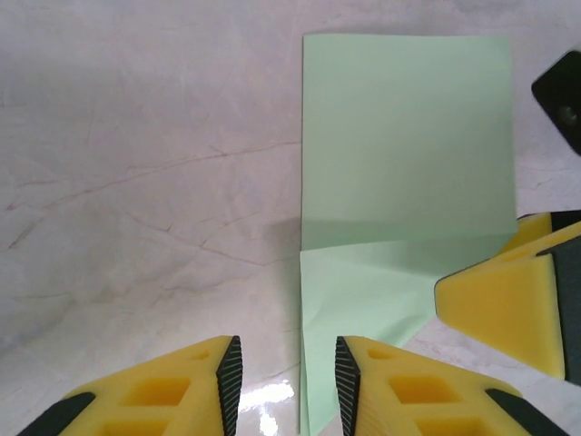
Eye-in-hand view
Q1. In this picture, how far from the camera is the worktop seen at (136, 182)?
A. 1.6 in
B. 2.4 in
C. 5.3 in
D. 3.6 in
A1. C

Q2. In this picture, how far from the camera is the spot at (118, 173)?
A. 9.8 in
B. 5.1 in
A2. B

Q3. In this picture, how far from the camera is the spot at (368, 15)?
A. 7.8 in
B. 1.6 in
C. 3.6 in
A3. A

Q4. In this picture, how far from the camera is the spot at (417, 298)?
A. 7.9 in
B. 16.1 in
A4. A

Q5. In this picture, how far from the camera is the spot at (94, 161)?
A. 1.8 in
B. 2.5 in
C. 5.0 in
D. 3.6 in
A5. C

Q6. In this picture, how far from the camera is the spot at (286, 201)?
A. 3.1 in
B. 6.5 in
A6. B

